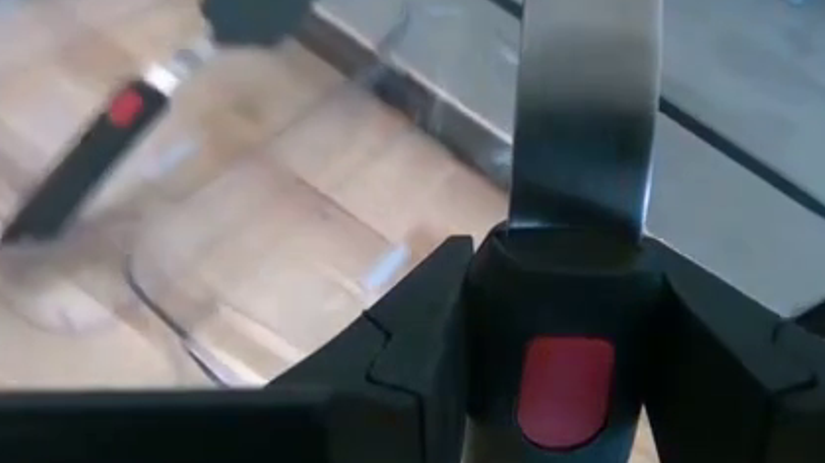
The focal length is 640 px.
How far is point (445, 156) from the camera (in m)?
0.468
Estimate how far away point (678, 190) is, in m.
1.842
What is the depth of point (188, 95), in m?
0.424
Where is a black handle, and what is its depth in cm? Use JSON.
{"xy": [138, 105], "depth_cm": 34.0}
